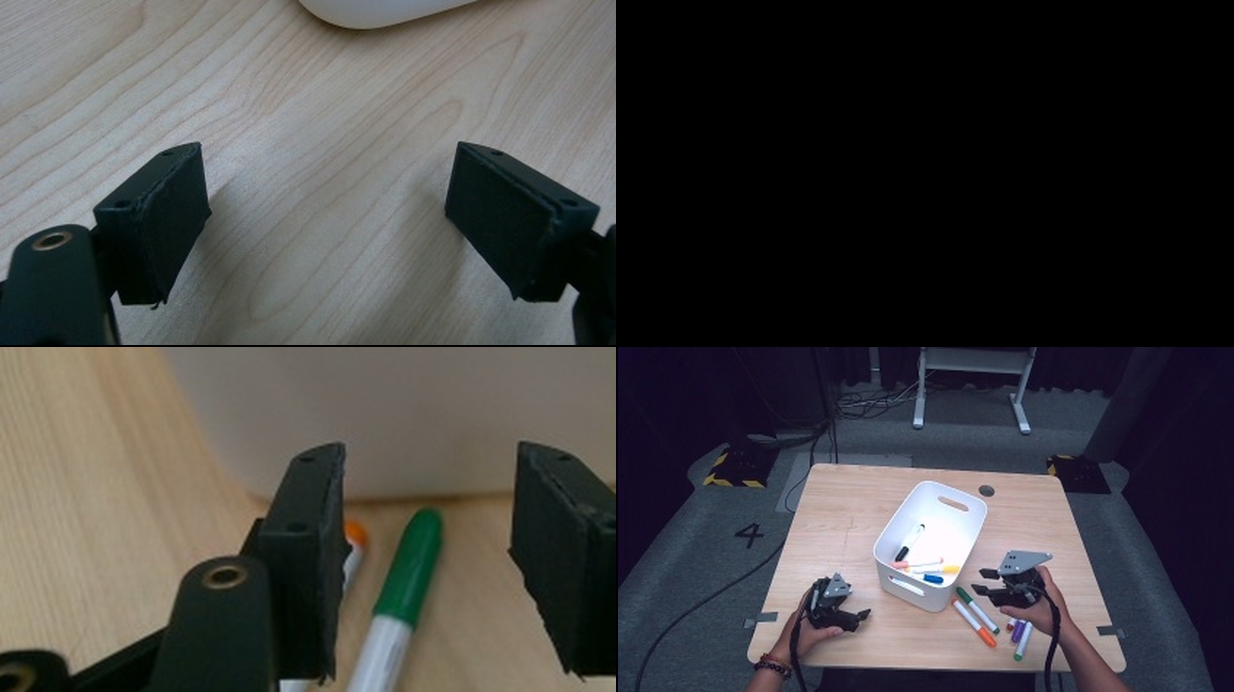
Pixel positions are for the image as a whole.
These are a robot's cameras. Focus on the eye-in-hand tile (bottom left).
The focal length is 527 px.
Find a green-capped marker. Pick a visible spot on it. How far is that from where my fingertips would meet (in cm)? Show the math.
Where the fingertips would meet: pixel (427, 479), depth ≈ 11.2 cm
Green-capped marker: pixel (407, 581), depth ≈ 19.0 cm
Ahead = object depth - fingertip depth = 19.0 - 11.2 = 7.8 cm
Right of the fingertips ≈ -0.1 cm
Down from the fingertips ≈ 4.2 cm
Distance = √(ahead² + right² + down²) = √(7.8² + (-0.1)² + 4.2²) = 8.9 cm
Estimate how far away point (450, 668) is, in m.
0.189
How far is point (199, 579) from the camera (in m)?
0.067
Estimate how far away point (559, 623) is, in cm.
8.2
